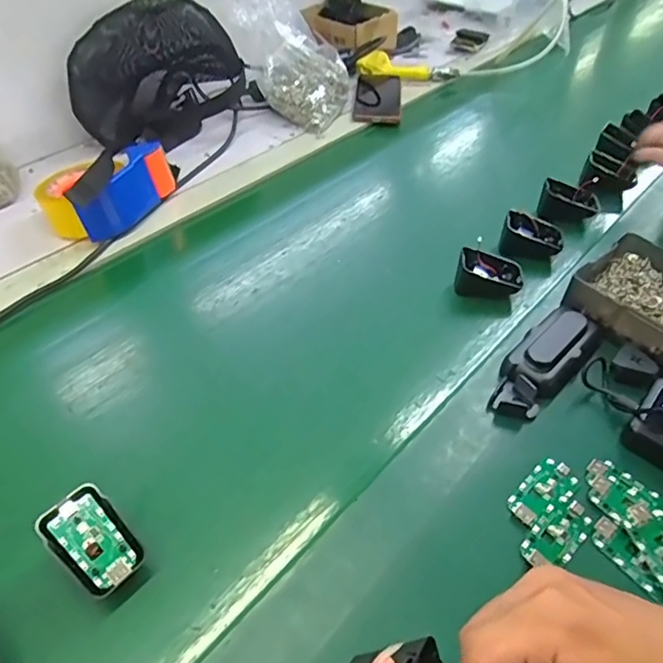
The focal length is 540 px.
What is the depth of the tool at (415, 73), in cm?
96.4
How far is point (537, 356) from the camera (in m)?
0.472
